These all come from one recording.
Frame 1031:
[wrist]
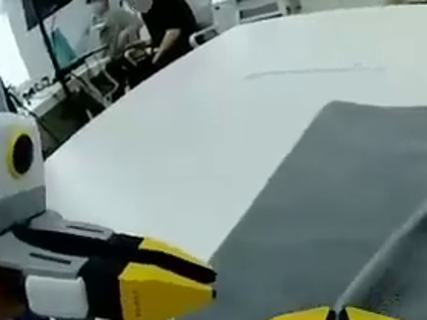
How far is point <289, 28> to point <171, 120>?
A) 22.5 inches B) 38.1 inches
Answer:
A)
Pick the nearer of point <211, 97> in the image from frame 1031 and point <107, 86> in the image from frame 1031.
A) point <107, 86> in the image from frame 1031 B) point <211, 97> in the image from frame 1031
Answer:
B)
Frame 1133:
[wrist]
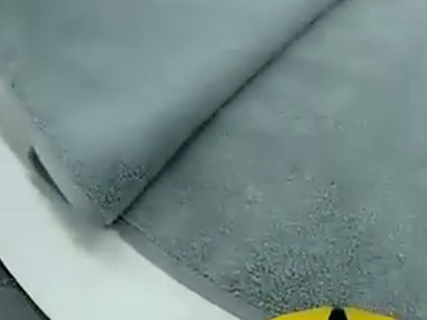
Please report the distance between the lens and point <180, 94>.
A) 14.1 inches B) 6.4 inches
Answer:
B)
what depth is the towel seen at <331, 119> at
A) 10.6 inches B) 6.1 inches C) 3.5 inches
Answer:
B)
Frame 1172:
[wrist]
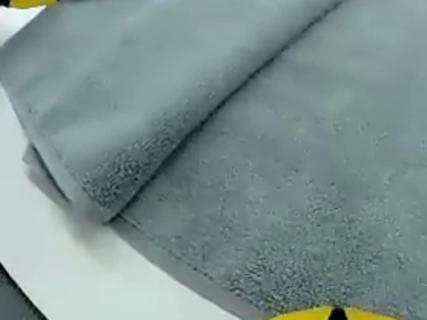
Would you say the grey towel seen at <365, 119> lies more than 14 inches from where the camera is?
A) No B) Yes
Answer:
A)
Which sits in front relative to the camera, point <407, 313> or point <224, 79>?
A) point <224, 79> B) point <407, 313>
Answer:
B)
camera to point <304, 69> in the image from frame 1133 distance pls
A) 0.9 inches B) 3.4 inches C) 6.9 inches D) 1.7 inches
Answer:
C)
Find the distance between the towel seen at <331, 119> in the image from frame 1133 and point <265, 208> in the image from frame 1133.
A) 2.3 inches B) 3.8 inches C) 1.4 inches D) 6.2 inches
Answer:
A)
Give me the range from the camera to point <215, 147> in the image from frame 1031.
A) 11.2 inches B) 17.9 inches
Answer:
B)
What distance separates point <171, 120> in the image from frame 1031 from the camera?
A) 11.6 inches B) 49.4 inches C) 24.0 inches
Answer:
C)
